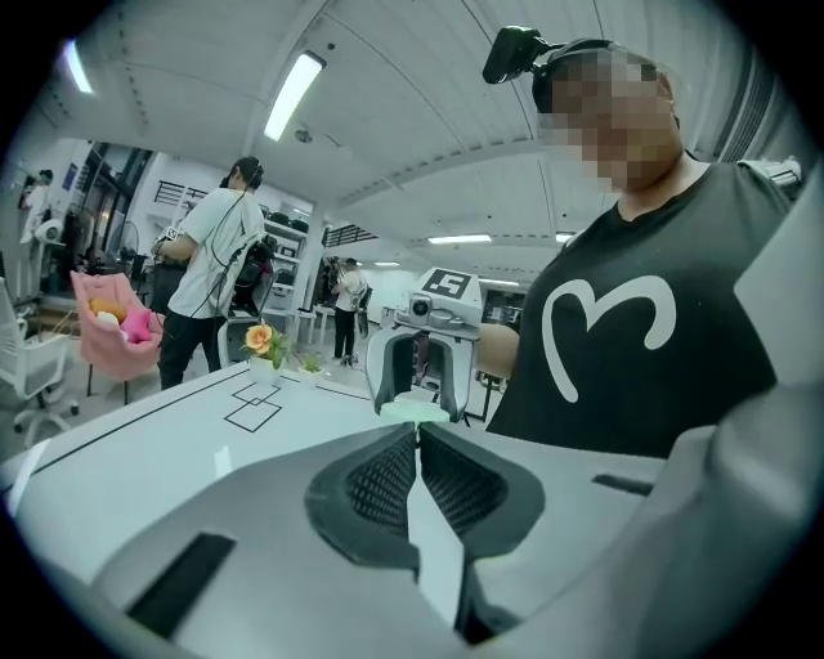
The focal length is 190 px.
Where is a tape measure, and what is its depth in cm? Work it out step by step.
Position in the image: (416, 409)
Edge pixels: (381, 408), (448, 415)
Size in pixels = √((448 - 381)² + (415 - 408)²) = 67 px
Physical size ≈ 4.9 cm
Depth = focal length × physical size / size in pixels = 190 × 4.9 / 67 = 13.9 cm
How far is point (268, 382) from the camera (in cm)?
39.4
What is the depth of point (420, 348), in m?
0.23
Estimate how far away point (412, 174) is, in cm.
222.0
